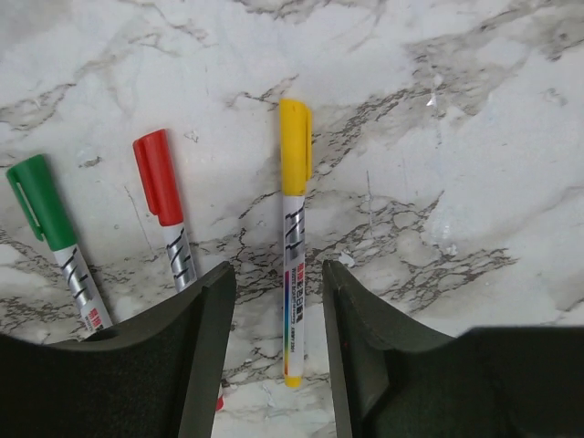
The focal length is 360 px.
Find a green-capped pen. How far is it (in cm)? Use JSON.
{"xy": [41, 215], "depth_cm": 15.3}
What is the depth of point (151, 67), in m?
0.15
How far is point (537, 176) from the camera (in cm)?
17.9
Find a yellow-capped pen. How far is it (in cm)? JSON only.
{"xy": [294, 229], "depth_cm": 16.4}
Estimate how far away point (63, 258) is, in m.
0.16
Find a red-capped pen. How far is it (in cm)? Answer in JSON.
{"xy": [163, 188], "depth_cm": 15.5}
